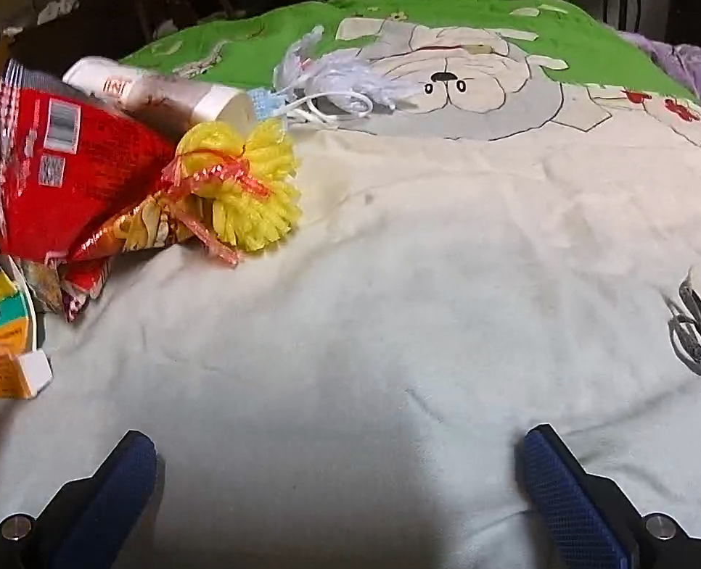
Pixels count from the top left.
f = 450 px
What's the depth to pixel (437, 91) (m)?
0.281 metres.
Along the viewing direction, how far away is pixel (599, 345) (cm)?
12.5 centimetres.
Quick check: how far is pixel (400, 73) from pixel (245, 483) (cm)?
30.5 centimetres.
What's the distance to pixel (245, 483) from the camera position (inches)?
4.3 inches.
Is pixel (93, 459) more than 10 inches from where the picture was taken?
No.
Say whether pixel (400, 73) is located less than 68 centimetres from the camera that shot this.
Yes.
